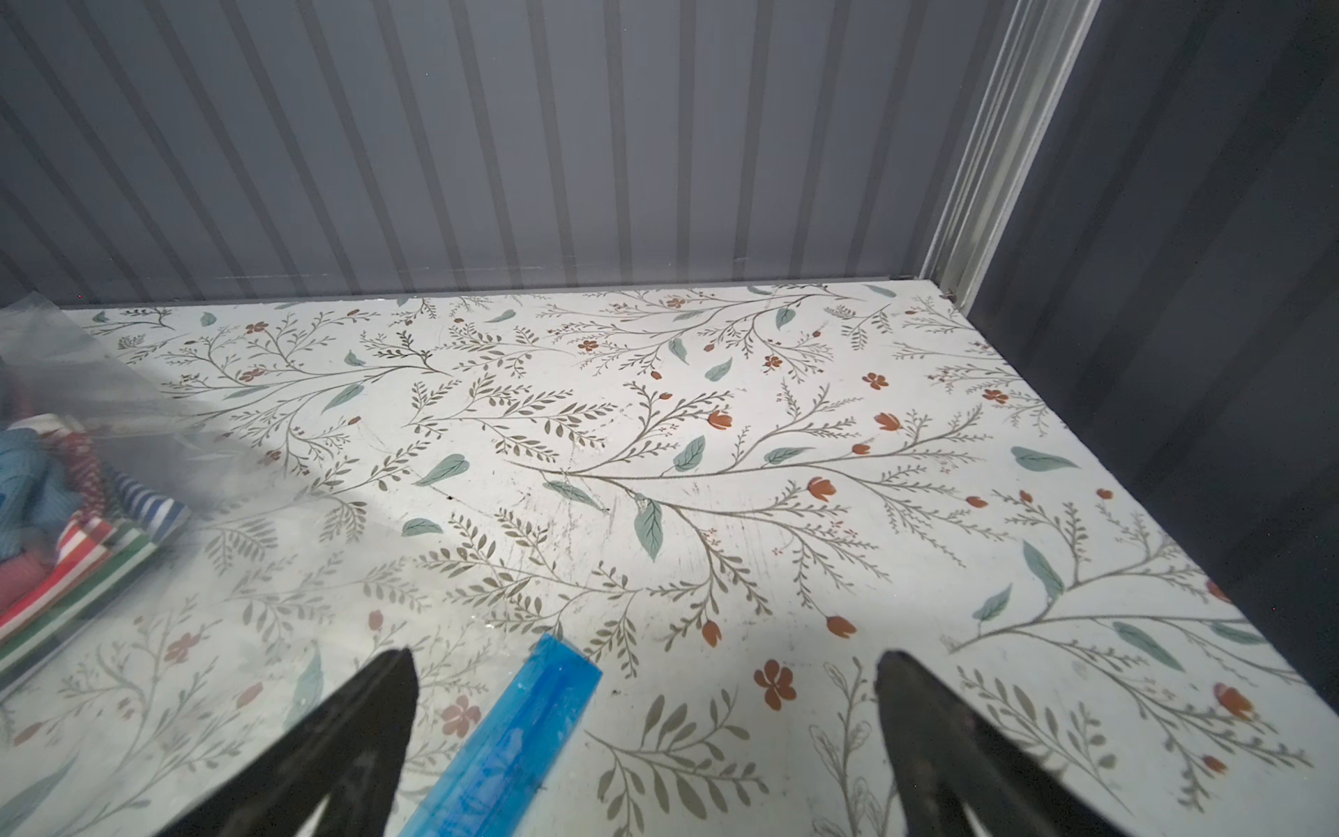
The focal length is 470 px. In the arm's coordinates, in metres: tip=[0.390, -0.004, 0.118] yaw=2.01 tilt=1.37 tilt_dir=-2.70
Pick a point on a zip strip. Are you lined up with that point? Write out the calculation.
Zip strip: at (522, 732)
Going straight down, the gripper lands at: (655, 829)
Error right in the image ≈ -0.050 m
Error up in the image ≈ 0.027 m
Image right, in the arm's axes = (cos(yaw), sin(yaw)) = (cos(2.01), sin(2.01)) = (-0.425, 0.905)
Image up, in the arm's axes = (-sin(yaw), cos(yaw)) = (-0.905, -0.425)
Move = error right × image right + error up × image up = -0.050 × (-0.425, 0.905) + 0.027 × (-0.905, -0.425) = (-0.003, -0.057) m
Target = tip + move = (0.390, -0.004) + (-0.003, -0.057) = (0.387, -0.061) m
Length of the move = √((-0.003)² + (-0.057)²) = 0.057 m
Lined up (within 0.02 m)? 0.057 ≥ 0.02, so no
